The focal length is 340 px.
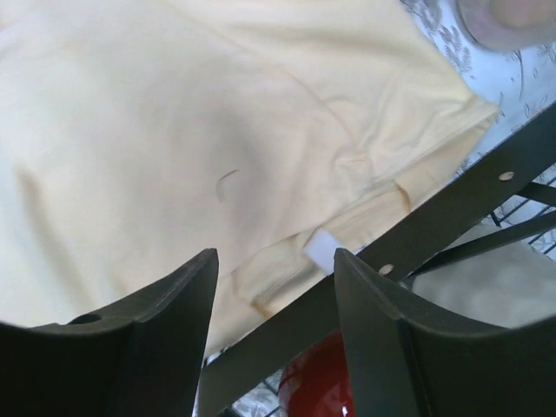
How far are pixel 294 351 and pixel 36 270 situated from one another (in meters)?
0.183

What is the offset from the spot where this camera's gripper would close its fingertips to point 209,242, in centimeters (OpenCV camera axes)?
(-4.7, 0.2, 9.1)

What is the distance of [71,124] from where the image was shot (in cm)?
20.5

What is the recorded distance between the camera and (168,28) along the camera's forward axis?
0.656 feet

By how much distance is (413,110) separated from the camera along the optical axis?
0.245 m

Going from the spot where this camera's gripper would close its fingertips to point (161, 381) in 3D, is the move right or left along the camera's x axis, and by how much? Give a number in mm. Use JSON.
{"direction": "left", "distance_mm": 26}

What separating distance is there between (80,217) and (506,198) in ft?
0.860

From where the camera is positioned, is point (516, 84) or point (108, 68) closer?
point (108, 68)

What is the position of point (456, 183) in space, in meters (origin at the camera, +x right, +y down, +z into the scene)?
(0.122, -0.020, 0.233)

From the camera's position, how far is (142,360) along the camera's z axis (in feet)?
0.229

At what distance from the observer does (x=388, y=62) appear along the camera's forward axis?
0.761ft

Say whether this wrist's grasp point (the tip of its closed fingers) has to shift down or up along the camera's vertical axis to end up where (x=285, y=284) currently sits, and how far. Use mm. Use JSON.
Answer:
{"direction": "down", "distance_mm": 34}

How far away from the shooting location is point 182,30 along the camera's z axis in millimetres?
202

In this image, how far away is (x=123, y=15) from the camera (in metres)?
0.195

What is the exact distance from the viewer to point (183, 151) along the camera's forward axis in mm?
222

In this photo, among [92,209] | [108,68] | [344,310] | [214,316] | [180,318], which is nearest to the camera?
[180,318]

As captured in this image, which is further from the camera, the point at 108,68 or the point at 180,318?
the point at 108,68

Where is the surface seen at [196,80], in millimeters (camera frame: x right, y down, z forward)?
(-51, -82, 211)

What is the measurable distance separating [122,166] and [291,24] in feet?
0.458

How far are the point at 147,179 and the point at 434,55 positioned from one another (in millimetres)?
212

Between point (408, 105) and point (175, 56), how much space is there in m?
0.161

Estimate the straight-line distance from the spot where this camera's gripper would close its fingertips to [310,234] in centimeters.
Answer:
10.4

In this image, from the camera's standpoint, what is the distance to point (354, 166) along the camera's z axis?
248 millimetres

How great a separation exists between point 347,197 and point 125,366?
8.18 inches

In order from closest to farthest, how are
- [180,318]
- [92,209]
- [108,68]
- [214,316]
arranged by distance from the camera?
[180,318], [108,68], [92,209], [214,316]

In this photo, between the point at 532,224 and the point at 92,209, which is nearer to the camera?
the point at 532,224

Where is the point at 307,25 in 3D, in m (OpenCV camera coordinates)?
(0.018, -0.119, 0.216)
